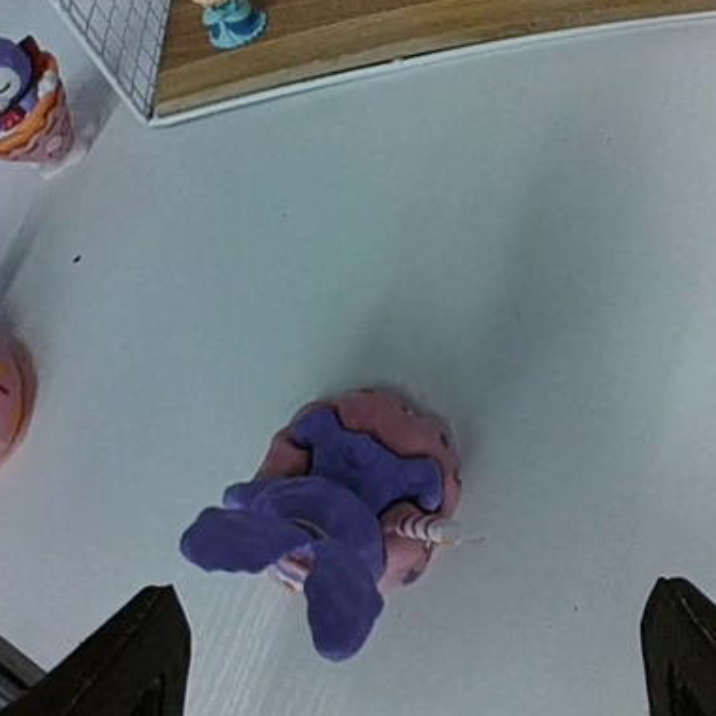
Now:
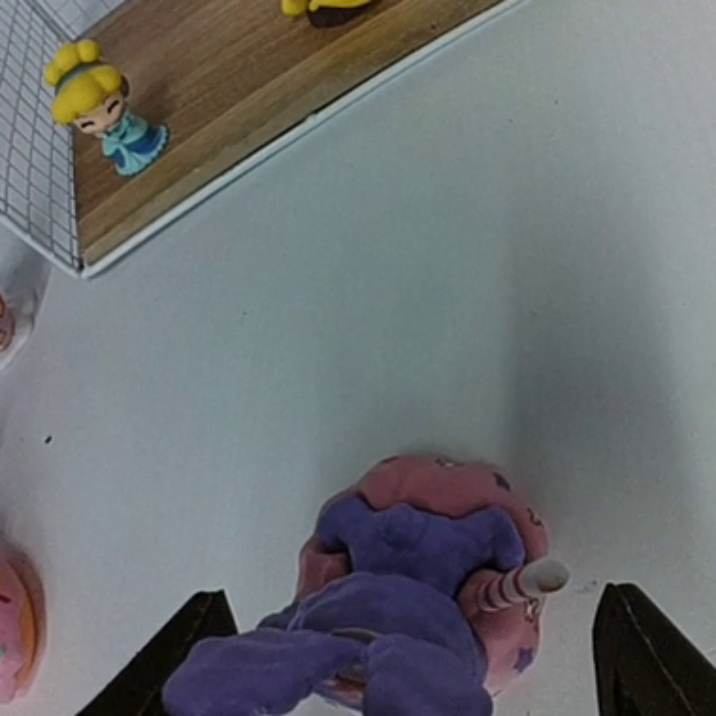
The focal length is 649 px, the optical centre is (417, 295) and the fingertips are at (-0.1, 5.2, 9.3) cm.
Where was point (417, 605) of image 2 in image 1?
[354, 518]
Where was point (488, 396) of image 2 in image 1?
[458, 367]
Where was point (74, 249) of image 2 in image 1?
[148, 97]
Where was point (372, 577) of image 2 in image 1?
[327, 485]
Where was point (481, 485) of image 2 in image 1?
[428, 437]
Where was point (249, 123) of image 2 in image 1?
[343, 46]
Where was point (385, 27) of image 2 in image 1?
[492, 6]
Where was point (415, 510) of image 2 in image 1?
[373, 441]
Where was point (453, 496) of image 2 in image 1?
[404, 439]
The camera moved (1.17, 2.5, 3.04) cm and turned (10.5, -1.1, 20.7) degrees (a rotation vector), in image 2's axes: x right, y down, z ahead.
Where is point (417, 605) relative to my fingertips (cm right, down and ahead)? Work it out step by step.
Same point in image 1: (354, 518)
Lens distortion: too large to triangulate
Depth ≈ 9.8 cm
Right of the camera ≈ 0.0 cm
Down from the camera ≈ 5.1 cm
Offset = (right, down, depth) - fingertips = (0.0, 5.1, 9.8) - (-0.1, 5.2, 9.3) = (0.1, -0.1, 0.5) cm
Between the fingers? yes
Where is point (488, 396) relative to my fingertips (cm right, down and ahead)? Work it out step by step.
Same point in image 1: (458, 367)
Lens distortion: small
With the camera's turn undone = (458, 367) rotated by (-10.5, 1.1, -20.7) degrees = (517, 466)
Shift in y = 466 - 396 = 70 px
Pixels from centre = 466 - 295 = 171 px
Depth = (focal length · move down - pixels from centre · move ahead) / shift = (649 · 2.5 - 171 · 3.04) / 70 = (1622.5 - 519.84) / 70 = 1102.66 / 70 = 15.8 cm
Right of the camera = (x - centre x) · depth / focal length = (488 - 417) · 15.8 / 649 = 1.7 cm
Down from the camera = (y - centre y) · depth / focal length = (396 - 295) · 15.8 / 649 = 2.5 cm
Offset = (right, down, depth) - fingertips = (1.7, 2.5, 15.8) - (-0.1, 5.2, 9.3) = (1.8, -2.7, 6.5) cm
Between the fingers? no
